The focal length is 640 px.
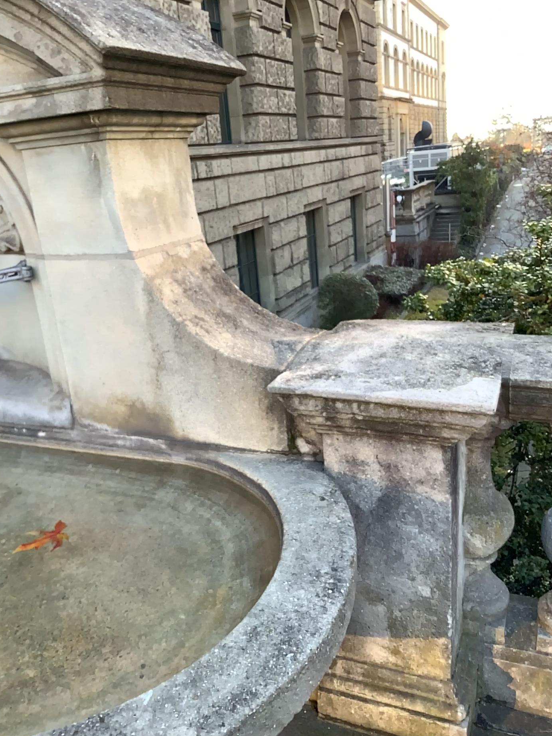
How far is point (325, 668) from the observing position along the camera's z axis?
50.1 inches

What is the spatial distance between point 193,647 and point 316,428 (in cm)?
66

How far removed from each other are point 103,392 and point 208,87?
96 cm

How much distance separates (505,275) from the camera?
99.6 inches

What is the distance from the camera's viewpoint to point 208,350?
5.73ft

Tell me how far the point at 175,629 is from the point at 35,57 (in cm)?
147

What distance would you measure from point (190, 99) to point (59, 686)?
4.87 feet

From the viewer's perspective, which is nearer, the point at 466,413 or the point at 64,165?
the point at 466,413

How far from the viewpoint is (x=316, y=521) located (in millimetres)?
1444

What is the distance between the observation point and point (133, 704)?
102cm

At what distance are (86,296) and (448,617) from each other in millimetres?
1356

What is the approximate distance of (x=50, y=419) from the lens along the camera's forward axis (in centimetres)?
208

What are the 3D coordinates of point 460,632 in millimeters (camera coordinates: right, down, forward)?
(539, 774, 1898)

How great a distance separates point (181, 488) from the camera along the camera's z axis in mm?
1951

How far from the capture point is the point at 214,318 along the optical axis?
6.15ft

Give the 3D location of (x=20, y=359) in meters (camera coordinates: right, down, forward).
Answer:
(-0.90, -0.03, 2.24)

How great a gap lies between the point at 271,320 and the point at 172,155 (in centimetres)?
58

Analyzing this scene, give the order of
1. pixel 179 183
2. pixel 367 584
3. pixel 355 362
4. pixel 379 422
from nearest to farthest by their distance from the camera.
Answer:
pixel 379 422
pixel 355 362
pixel 367 584
pixel 179 183

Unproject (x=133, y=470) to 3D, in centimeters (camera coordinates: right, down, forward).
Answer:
(-46, 33, 206)

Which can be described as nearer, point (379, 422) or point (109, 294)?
point (379, 422)

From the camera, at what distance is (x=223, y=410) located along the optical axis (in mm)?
1796

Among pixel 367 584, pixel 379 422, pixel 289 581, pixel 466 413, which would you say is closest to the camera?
pixel 289 581
